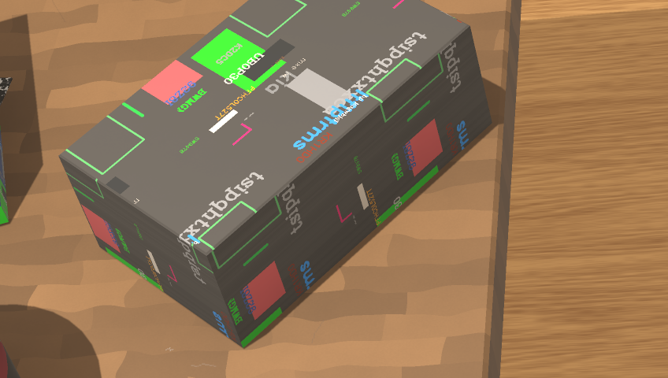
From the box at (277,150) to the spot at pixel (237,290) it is 5.9 cm.
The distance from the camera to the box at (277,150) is 83.6 cm.
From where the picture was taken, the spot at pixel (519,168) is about 188.5 cm away.
